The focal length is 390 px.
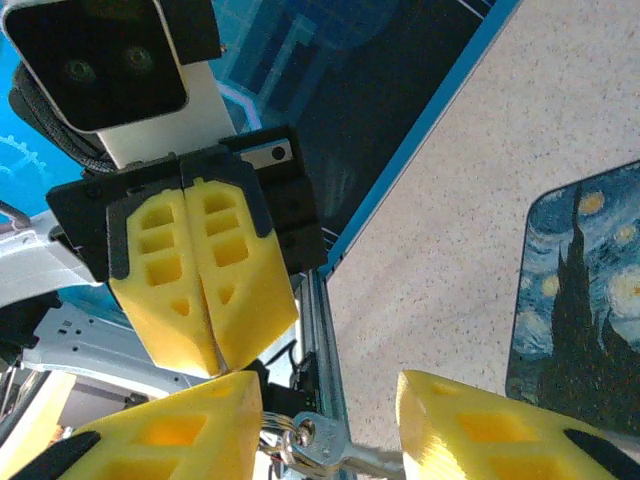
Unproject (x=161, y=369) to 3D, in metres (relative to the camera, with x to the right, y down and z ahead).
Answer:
(-0.183, 0.143, 0.445)

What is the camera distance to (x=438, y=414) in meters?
0.068

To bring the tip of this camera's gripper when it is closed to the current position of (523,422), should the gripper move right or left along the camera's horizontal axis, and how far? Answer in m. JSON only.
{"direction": "right", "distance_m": 0.032}

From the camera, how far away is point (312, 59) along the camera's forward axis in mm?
608

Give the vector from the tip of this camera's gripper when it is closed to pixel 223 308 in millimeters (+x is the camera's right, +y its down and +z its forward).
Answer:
(-27, -18, 11)

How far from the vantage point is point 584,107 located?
333 mm

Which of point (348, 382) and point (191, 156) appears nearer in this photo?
point (191, 156)

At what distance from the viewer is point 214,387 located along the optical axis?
0.265 feet

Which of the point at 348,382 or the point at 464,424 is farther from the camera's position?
the point at 348,382

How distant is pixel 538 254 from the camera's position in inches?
8.54

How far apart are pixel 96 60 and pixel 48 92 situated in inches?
0.76

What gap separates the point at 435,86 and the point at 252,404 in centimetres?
66.3

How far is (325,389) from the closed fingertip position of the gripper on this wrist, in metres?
0.465

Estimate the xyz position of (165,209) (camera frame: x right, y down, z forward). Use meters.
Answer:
(-0.053, -0.012, 0.132)

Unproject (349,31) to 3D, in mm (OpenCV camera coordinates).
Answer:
(43, -324, 593)

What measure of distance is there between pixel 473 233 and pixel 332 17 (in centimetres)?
40.2

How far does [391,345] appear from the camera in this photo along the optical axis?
1.440ft

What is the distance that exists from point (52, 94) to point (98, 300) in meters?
0.710

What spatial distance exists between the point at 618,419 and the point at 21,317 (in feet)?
1.563

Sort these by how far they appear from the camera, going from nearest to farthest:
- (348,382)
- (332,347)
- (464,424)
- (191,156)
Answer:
(464,424) < (191,156) < (348,382) < (332,347)

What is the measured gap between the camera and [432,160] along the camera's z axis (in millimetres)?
538

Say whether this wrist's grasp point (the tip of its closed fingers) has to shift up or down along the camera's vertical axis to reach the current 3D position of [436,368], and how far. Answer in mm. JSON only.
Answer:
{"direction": "down", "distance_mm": 80}

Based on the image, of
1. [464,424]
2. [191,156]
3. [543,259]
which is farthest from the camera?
[543,259]

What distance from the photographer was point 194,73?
14.5cm

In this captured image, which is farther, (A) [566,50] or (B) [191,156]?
(A) [566,50]

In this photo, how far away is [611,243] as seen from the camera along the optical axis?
0.598ft

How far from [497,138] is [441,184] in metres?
0.087
